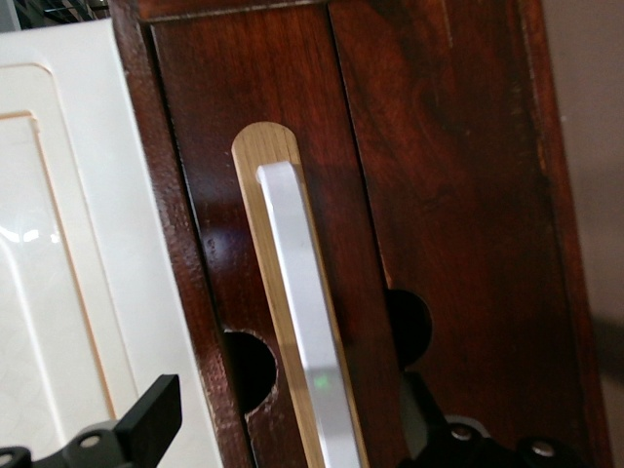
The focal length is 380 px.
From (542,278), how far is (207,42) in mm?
199

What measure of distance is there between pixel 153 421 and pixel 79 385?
6.8 centimetres

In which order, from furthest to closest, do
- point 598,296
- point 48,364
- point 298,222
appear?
1. point 598,296
2. point 48,364
3. point 298,222

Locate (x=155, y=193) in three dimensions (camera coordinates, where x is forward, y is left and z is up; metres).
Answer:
(0.165, 0.070, 0.020)

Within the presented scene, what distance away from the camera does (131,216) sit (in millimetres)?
165

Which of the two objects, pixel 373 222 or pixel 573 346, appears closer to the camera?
pixel 373 222

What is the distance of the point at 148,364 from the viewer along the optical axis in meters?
0.170

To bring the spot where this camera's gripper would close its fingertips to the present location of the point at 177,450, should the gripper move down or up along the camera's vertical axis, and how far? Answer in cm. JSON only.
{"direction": "down", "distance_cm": 4.7}

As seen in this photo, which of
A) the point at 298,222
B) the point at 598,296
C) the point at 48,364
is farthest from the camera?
the point at 598,296

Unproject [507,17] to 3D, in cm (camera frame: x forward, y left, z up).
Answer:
(18.1, -9.3, 10.7)

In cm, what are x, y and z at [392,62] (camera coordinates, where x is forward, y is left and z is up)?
(17.6, -3.6, 8.2)

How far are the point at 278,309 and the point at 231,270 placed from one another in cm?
2.8

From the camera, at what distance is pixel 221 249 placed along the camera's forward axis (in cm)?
17.2

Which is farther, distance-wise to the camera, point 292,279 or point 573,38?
point 573,38

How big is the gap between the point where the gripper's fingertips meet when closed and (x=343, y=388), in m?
0.028

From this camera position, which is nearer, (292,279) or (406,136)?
(292,279)

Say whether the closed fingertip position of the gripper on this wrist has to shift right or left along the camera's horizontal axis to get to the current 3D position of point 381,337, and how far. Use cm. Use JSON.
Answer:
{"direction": "right", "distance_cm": 4.5}

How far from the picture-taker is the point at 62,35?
15.6 centimetres

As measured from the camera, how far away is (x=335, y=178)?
17.6 cm

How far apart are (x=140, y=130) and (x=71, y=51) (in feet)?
0.137

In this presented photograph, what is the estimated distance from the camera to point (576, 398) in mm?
203

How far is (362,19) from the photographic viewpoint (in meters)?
0.172

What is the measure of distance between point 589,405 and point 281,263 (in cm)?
19.0

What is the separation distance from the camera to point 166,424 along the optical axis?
0.435 feet

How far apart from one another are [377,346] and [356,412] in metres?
0.033

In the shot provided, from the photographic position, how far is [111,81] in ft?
0.524

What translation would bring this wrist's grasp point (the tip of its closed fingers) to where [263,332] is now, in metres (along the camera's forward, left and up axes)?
(0.015, 0.012, 0.008)
